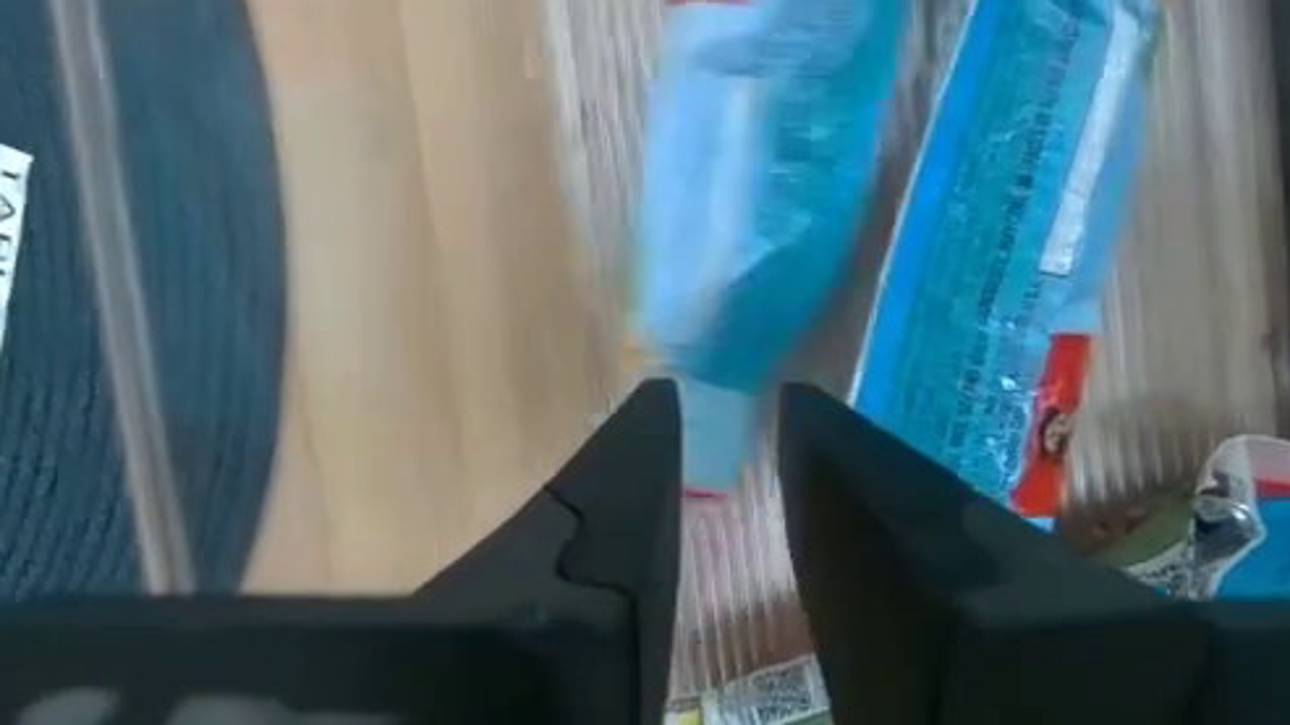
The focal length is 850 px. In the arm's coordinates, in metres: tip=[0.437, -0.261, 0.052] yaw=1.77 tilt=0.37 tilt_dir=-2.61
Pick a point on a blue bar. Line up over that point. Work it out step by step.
Blue bar: at (762, 142)
Where the gripper would land: (727, 406)
Offset right in the image: about 0.006 m
Offset up in the image: about 0.043 m
Image right, in the arm's axes = (cos(yaw), sin(yaw)) = (cos(1.77), sin(1.77)) = (-0.198, 0.980)
Image up, in the arm's axes = (-sin(yaw), cos(yaw)) = (-0.980, -0.198)
Move = offset right * image right + offset up * image up = 0.006 * (-0.198, 0.980) + 0.043 * (-0.980, -0.198) = (-0.043, -0.003) m
New position = tip + move = (0.437, -0.261) + (-0.043, -0.003) = (0.394, -0.264) m
Length of the move = sqrt((-0.043)^2 + (-0.003)^2) = 0.043 m
Lined up before the move (within 0.02 m)? 0.043 >= 0.02, so no
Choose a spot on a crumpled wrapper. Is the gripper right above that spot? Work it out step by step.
Crumpled wrapper: at (1272, 519)
Where the gripper would land: (727, 406)
Offset right in the image: about 0.083 m
Offset up in the image: about -0.016 m
Image right, in the arm's axes = (cos(yaw), sin(yaw)) = (cos(1.77), sin(1.77)) = (-0.198, 0.980)
Image up, in the arm's axes = (-sin(yaw), cos(yaw)) = (-0.980, -0.198)
Move = offset right * image right + offset up * image up = 0.083 * (-0.198, 0.980) + (-0.016) * (-0.980, -0.198) = (-0.001, 0.085) m
New position = tip + move = (0.437, -0.261) + (-0.001, 0.085) = (0.436, -0.176) m
Length of the move = sqrt((-0.001)^2 + 0.085^2) = 0.085 m
Lined up (within 0.02 m)? 0.085 >= 0.02, so no
